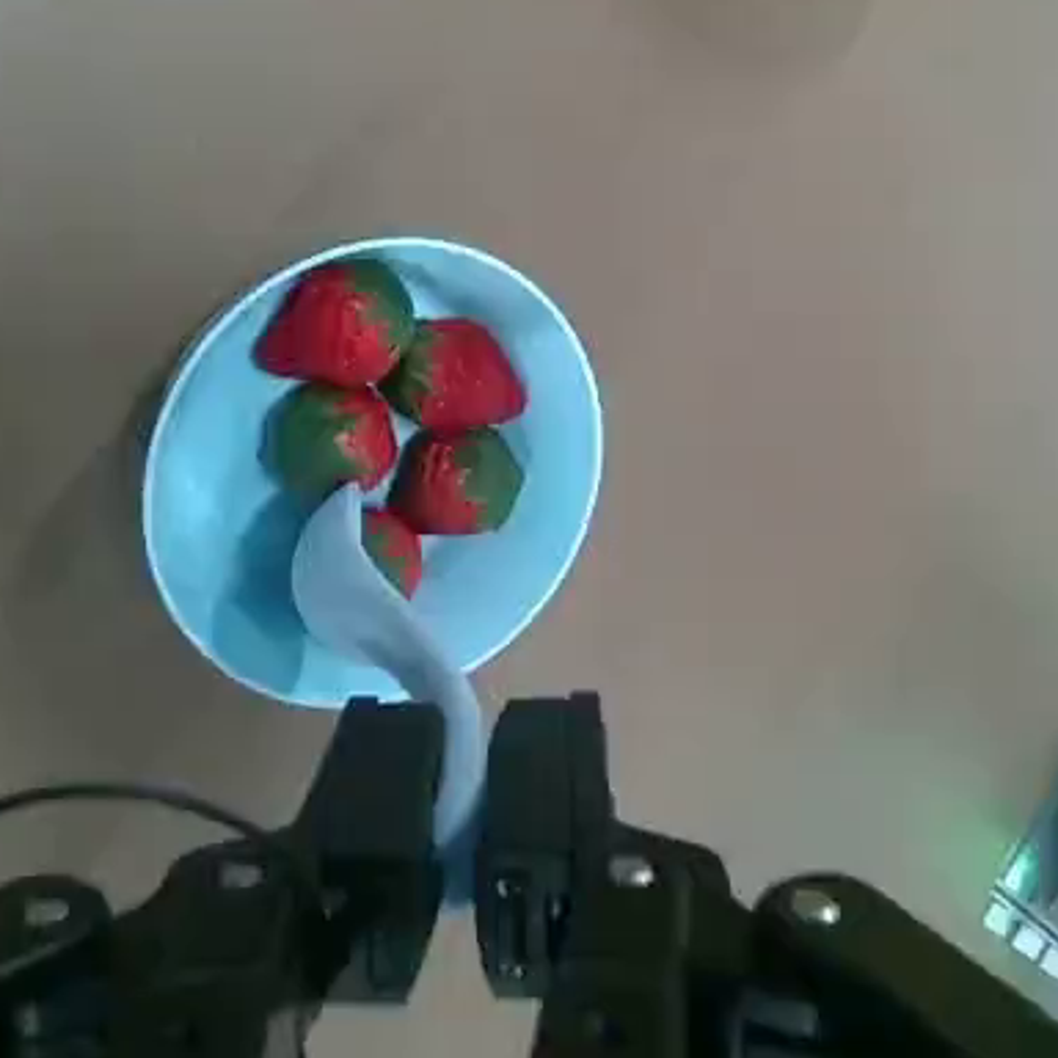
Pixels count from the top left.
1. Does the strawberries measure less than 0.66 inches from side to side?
No
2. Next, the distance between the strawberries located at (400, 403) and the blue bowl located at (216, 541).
2.3 inches
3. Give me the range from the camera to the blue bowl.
10.7 inches
